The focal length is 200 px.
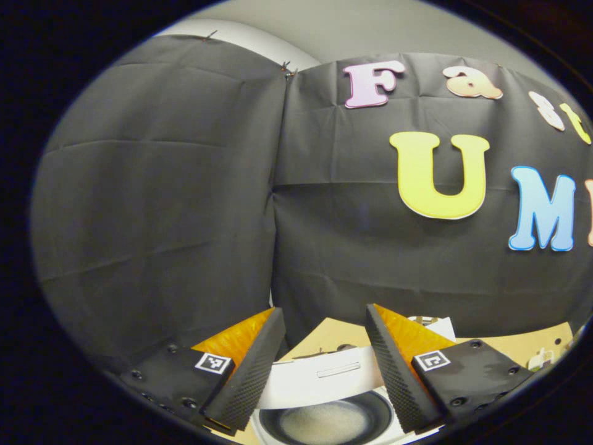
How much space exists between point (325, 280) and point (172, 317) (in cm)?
63.4

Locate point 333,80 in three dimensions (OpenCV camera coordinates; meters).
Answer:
(0.154, -0.799, 0.717)

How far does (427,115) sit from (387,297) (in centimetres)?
79.2

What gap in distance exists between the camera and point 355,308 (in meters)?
0.694

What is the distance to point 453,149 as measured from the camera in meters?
0.460

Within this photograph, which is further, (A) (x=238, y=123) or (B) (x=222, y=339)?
(A) (x=238, y=123)

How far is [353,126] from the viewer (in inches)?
26.52

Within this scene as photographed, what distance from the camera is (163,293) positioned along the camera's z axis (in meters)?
0.531

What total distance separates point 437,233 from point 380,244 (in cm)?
20.7

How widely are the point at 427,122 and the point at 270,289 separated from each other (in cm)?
108.7

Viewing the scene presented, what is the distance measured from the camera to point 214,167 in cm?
66.5

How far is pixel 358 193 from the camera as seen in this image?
26.46 inches

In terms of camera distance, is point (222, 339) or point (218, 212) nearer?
point (222, 339)

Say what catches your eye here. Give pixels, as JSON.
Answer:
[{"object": "dark inner pot", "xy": [329, 423]}, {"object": "rice cooker", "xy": [327, 395]}]

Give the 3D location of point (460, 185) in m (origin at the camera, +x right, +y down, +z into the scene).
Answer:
(0.520, -0.142, 0.460)

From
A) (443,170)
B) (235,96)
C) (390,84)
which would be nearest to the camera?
(443,170)

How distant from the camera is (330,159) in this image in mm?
732

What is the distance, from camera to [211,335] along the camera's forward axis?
63.1 cm
